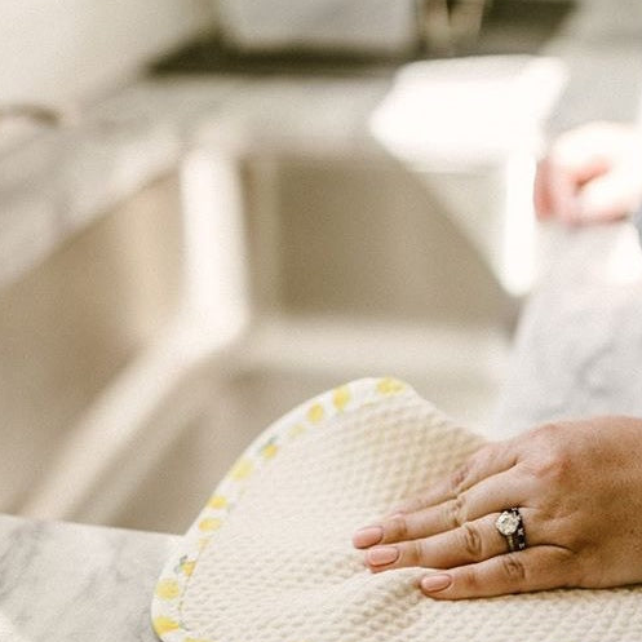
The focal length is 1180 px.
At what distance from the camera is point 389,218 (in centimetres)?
133

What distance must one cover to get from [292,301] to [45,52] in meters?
0.41

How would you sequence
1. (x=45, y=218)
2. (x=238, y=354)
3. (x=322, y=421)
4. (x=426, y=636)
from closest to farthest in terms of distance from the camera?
1. (x=426, y=636)
2. (x=322, y=421)
3. (x=45, y=218)
4. (x=238, y=354)

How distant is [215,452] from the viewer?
1.22 meters

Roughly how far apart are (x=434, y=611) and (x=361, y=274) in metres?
0.80

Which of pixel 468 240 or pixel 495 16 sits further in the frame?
pixel 495 16

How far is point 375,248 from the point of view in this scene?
4.42ft

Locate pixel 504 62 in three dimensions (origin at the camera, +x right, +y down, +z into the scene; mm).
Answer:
(239, -337, 1530)

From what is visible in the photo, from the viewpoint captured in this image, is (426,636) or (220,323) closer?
(426,636)

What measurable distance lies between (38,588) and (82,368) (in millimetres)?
589

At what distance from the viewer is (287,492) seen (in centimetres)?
67

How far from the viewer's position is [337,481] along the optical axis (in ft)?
2.21

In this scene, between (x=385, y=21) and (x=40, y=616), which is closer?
(x=40, y=616)

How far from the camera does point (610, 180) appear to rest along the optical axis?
3.67 ft

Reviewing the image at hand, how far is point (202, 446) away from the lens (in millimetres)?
1228

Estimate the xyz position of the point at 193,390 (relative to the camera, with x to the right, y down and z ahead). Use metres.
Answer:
(-0.14, 0.08, 1.30)

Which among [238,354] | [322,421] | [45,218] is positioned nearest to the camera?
[322,421]

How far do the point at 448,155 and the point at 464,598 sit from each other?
753 mm

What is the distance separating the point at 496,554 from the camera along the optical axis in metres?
0.60

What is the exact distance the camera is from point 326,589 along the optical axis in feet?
1.95

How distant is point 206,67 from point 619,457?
1.11 metres

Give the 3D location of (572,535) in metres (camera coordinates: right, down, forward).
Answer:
(0.13, 0.11, 0.59)

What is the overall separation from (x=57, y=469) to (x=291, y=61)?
712mm
